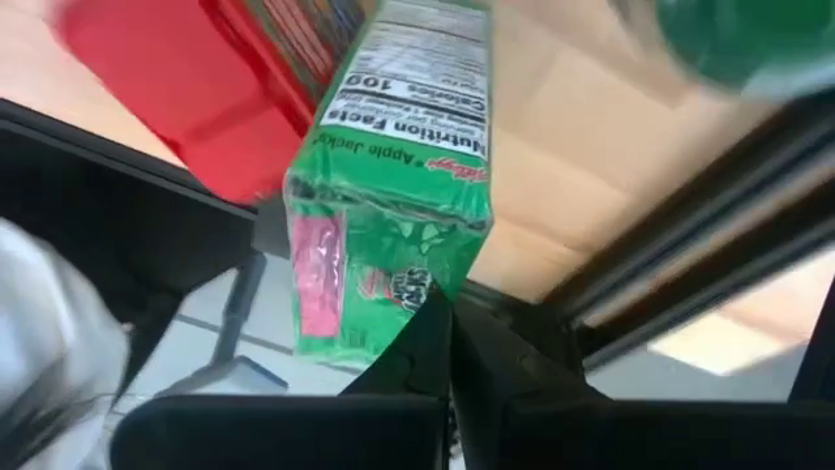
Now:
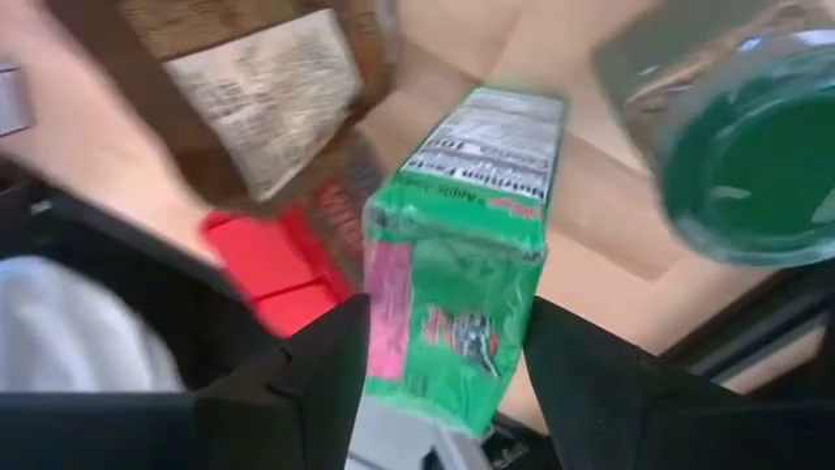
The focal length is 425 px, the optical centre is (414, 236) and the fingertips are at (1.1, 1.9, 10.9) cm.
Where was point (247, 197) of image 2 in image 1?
out of view
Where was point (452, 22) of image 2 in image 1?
out of view
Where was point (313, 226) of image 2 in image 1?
[248, 4]
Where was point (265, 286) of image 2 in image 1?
[186, 117]
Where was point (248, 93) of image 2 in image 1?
out of view
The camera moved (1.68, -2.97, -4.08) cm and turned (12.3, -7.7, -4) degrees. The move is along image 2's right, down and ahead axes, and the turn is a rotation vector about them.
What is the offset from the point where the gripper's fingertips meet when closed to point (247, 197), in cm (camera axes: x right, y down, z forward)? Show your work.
Match in image 1: out of view, so can't triangulate
Depth: about 10.8 cm
Right of the camera = (x - centre x) * depth / focal length = (247 - 414) * 10.8 / 425 = -4.2 cm
Down from the camera = (y - centre y) * depth / focal length = (197 - 236) * 10.8 / 425 = -1.0 cm
Offset = (right, down, depth) - fingertips = (-4.2, -1.0, 10.8) - (1.1, 1.9, 10.9) = (-5.3, -2.9, -0.1) cm
Between the fingers? no
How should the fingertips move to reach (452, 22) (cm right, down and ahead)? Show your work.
Match in image 1: out of view, so can't triangulate
Depth: about 17.5 cm
Right of the camera = (x - centre x) * depth / focal length = (452 - 414) * 17.5 / 425 = 1.6 cm
Down from the camera = (y - centre y) * depth / focal length = (22 - 236) * 17.5 / 425 = -8.8 cm
Offset = (right, down, depth) - fingertips = (1.6, -8.8, 17.5) - (1.1, 1.9, 10.9) = (0.5, -10.7, 6.6) cm
Between the fingers? no
